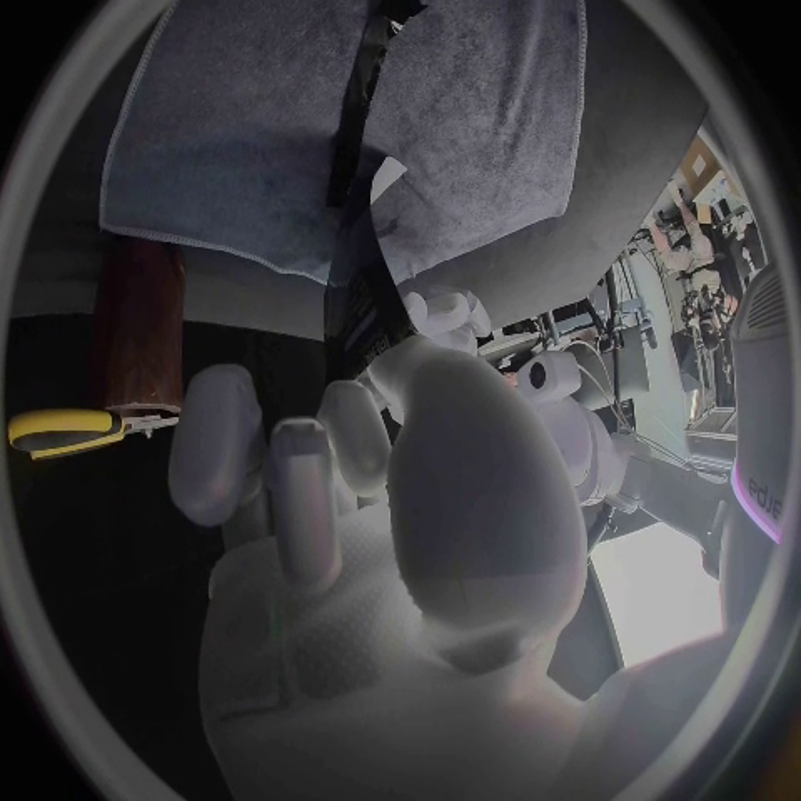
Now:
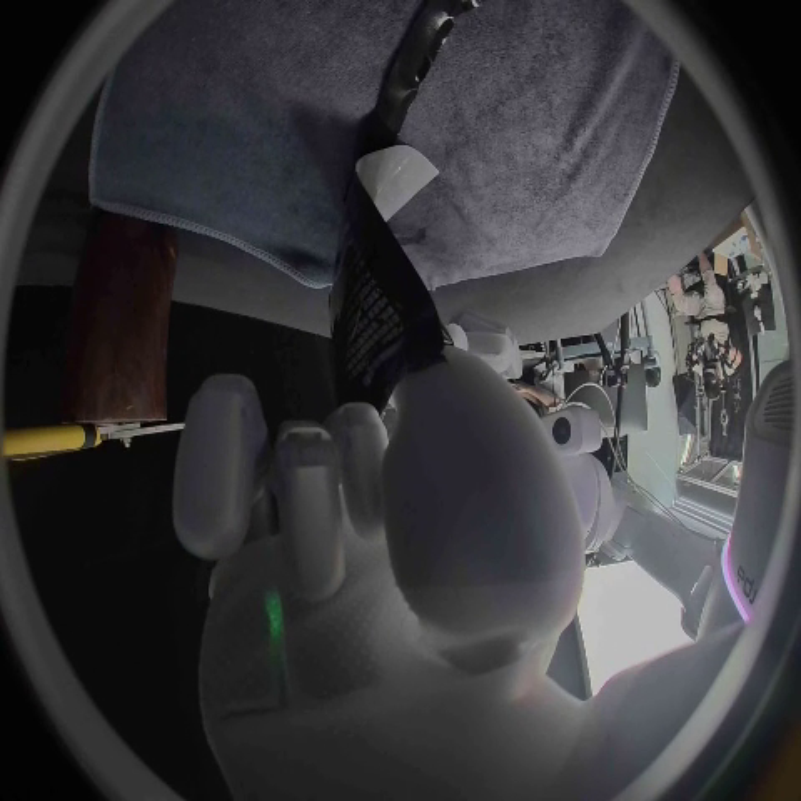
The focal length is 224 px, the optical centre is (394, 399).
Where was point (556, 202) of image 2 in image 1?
[506, 172]
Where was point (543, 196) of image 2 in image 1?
[492, 169]
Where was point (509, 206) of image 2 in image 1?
[465, 184]
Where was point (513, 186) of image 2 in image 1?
[464, 166]
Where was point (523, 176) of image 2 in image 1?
[470, 155]
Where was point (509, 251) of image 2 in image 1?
[475, 226]
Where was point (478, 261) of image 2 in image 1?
[448, 241]
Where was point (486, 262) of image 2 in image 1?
[456, 241]
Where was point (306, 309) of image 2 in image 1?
[301, 314]
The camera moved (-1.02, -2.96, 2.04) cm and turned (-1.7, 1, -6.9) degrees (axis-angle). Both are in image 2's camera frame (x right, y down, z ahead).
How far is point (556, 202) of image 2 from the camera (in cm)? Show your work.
Same point in image 1: (506, 172)
Lens distortion: too large to triangulate
Depth by eye ≈ 12.2 cm
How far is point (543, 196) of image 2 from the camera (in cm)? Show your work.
Same point in image 1: (492, 169)
Lens distortion: too large to triangulate
Depth by eye ≈ 11.9 cm
